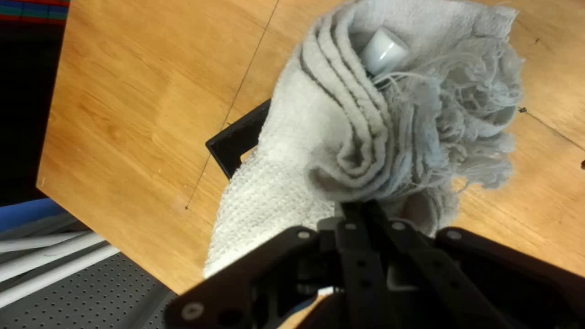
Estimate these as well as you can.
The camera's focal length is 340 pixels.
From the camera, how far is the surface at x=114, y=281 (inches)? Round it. About 42 inches
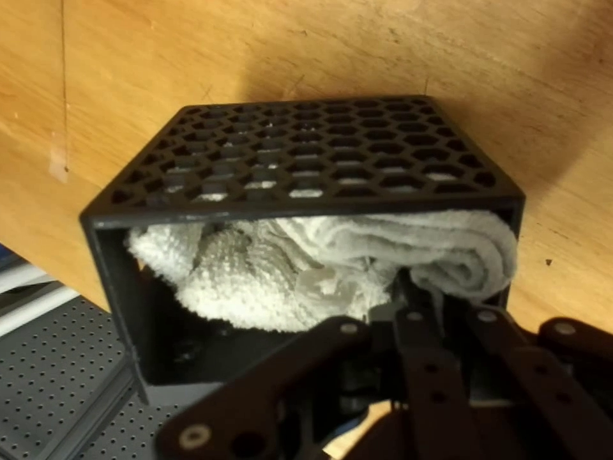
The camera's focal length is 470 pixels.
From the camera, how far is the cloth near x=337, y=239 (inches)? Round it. About 6 inches
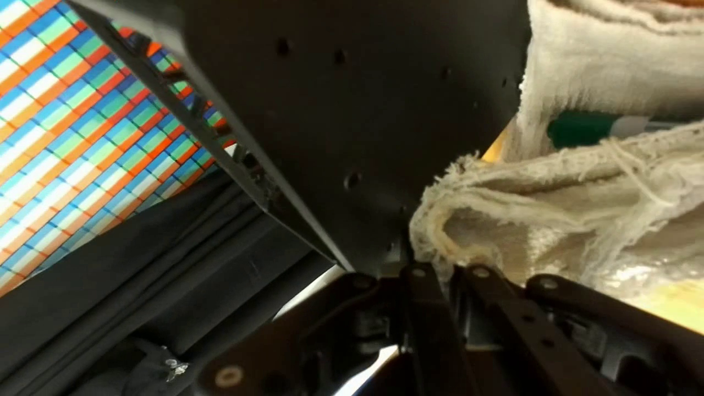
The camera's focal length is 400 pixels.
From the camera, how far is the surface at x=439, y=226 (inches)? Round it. About 6 inches
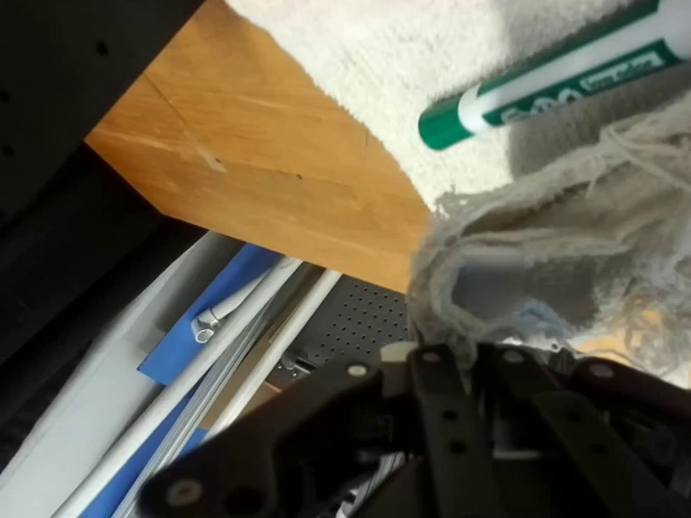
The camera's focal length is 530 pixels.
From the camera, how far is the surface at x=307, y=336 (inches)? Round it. About 46 inches
